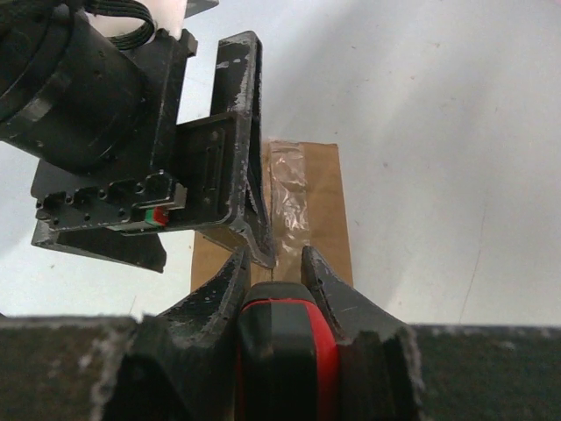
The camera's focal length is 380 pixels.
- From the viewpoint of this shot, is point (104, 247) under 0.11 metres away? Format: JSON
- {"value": false}
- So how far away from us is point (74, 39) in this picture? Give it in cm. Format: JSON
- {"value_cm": 12.9}
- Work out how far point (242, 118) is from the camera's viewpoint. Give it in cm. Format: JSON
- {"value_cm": 16.2}
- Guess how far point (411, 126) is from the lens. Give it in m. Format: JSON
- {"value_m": 0.431}
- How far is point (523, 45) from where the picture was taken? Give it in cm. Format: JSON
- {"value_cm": 49.9}
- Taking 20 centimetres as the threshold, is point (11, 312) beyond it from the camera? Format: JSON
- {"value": true}
